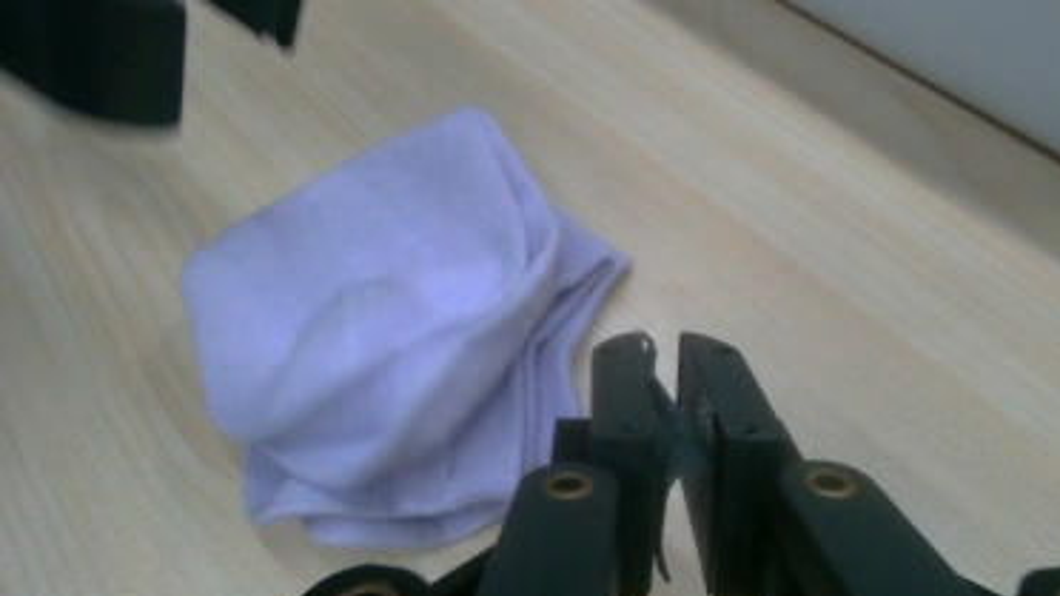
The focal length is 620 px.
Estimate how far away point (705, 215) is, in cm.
17.0
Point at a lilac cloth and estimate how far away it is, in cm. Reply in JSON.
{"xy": [391, 303], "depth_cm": 13.6}
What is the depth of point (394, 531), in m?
0.137
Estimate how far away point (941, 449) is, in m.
0.137
